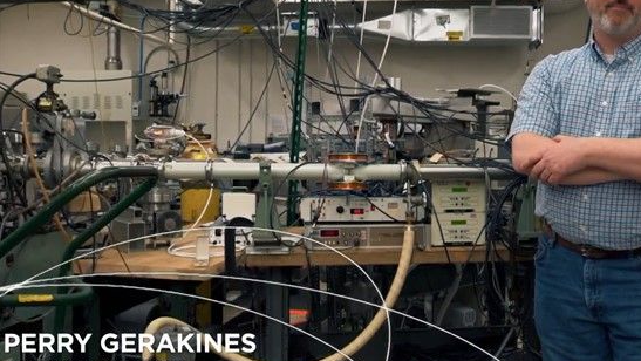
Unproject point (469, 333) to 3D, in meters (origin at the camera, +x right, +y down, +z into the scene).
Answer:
(0.66, 0.67, 2.36)

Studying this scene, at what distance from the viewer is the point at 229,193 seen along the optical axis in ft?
7.63

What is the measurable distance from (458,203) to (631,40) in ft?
2.77

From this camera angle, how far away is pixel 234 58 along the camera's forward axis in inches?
218

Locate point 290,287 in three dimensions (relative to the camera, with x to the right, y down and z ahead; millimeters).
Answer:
(-107, 392, 2020)

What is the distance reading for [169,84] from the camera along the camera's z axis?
5657 millimetres

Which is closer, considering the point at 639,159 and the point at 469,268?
the point at 639,159

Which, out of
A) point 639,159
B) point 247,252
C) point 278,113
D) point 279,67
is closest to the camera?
point 639,159

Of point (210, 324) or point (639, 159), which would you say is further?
point (210, 324)

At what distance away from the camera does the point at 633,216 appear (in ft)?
4.04

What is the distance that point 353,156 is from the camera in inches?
78.7

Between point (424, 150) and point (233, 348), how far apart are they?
1.13 metres

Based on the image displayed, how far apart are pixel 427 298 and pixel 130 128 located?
3.35 m

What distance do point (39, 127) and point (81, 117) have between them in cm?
65

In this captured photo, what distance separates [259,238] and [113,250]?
71 cm

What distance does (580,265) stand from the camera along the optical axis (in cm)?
132

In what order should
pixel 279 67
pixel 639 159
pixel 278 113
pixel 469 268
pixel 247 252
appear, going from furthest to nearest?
pixel 278 113 → pixel 279 67 → pixel 469 268 → pixel 247 252 → pixel 639 159

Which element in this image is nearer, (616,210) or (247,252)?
(616,210)

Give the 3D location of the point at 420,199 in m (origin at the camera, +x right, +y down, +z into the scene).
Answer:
(0.37, 0.07, 2.00)

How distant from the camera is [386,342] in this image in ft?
7.68

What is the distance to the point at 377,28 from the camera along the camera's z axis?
4.41m

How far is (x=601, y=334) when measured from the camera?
52.6 inches

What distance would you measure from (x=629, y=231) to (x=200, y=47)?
4.97 meters
